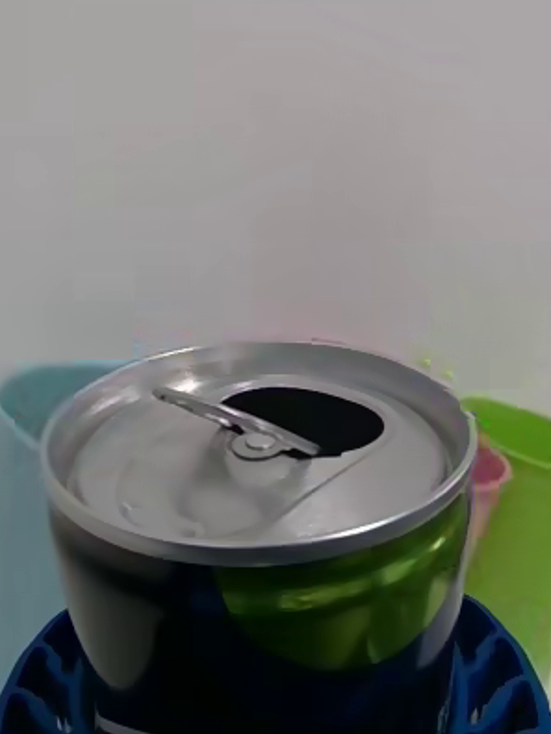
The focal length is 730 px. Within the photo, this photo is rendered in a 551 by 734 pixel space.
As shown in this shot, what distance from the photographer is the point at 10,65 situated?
1.199 ft

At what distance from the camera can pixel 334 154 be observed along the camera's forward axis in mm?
475

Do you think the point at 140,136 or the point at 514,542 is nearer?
the point at 140,136

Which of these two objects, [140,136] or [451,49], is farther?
[451,49]

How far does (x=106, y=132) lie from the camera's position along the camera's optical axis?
1.312ft

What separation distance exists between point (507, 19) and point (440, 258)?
17.2cm

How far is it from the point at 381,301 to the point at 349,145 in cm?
11.8

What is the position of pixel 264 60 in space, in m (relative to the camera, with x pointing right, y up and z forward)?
(-0.007, 0.182, 0.430)

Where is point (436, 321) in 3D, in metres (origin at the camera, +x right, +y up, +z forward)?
(0.127, 0.036, 0.574)

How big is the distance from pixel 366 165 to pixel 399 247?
0.224ft

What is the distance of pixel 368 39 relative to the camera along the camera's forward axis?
459 millimetres

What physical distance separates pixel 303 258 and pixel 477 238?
0.158m

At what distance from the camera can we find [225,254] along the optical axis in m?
0.462

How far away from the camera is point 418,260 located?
54.2cm

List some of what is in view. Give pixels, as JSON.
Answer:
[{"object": "can", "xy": [260, 601]}]

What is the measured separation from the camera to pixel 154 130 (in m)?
0.413

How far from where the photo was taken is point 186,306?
46.1 cm

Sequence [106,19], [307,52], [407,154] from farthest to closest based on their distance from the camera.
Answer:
[407,154], [307,52], [106,19]
